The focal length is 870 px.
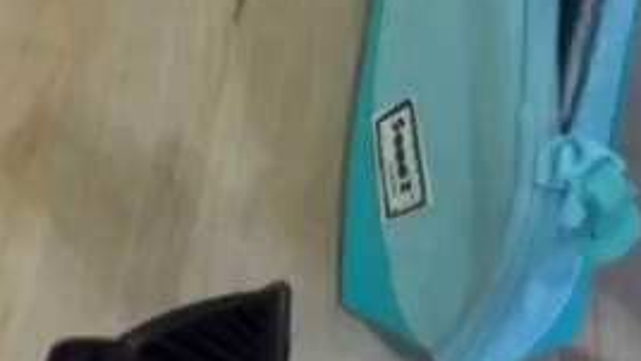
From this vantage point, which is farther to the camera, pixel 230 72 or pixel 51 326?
pixel 230 72

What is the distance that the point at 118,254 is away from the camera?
0.281 meters

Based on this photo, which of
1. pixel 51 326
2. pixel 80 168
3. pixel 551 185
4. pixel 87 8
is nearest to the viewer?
pixel 551 185

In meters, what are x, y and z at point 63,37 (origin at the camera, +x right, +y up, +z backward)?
(-0.091, 0.050, -0.309)

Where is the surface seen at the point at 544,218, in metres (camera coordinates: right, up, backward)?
(0.054, -0.009, -0.212)

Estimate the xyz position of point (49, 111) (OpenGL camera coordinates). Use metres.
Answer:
(-0.093, 0.024, -0.298)

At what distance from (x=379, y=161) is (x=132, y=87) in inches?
3.84

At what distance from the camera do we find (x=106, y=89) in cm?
30.2

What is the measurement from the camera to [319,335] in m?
0.275

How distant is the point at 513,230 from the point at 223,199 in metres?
0.112

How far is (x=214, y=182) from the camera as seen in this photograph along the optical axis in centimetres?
29.2

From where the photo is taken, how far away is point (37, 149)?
292 mm

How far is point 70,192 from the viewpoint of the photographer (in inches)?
11.31

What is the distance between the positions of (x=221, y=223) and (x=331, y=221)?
0.120ft

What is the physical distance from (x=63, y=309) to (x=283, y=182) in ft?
0.271

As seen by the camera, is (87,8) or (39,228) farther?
(87,8)

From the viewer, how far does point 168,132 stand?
29.8 centimetres

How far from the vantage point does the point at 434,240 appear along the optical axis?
0.237 metres

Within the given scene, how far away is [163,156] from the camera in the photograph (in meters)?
0.295

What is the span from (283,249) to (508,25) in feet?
0.368

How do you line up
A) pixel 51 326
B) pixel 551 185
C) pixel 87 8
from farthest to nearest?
1. pixel 87 8
2. pixel 51 326
3. pixel 551 185

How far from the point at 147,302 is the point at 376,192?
82mm

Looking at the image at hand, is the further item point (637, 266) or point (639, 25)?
point (639, 25)
